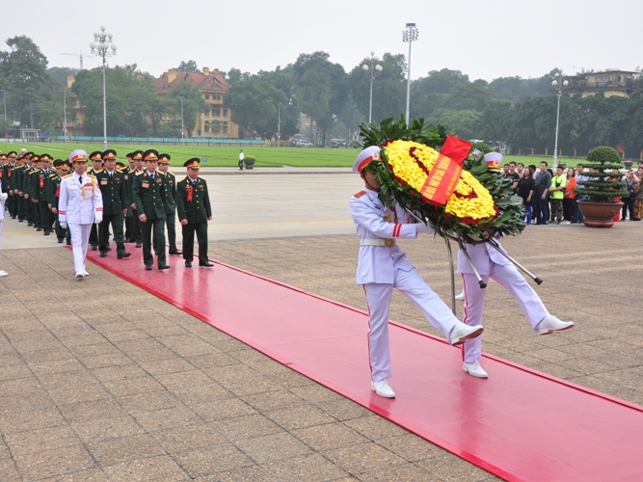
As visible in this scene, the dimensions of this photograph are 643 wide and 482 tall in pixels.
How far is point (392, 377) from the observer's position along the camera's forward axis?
6217 millimetres

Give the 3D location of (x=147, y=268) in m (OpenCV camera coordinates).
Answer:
(-2.85, 0.45, 11.42)

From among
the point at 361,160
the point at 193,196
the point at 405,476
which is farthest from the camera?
the point at 193,196

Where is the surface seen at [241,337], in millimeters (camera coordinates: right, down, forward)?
(-849, 1029, 7416)

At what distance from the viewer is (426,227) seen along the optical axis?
5.39 meters

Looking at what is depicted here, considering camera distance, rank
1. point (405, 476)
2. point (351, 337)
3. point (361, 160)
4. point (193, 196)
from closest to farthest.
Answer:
point (405, 476)
point (361, 160)
point (351, 337)
point (193, 196)

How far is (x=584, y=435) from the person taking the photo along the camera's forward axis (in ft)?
16.3

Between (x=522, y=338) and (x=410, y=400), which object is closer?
(x=410, y=400)

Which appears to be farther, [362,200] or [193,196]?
[193,196]

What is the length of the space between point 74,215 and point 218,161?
4557 cm

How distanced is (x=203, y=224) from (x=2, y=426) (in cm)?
675

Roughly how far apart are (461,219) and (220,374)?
2.57 metres

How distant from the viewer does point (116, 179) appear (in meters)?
13.0

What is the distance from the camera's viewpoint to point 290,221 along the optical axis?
18.7 meters

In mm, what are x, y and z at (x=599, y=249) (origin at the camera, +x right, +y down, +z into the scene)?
(5789, 171, 14547)

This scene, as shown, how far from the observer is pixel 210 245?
14288mm

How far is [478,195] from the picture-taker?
5.45 m

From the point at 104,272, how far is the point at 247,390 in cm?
620

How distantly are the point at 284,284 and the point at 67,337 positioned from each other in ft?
11.9

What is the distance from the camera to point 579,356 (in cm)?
702

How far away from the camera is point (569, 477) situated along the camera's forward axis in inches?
169

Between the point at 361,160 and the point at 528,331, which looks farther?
the point at 528,331

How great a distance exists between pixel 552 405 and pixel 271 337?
3.06m
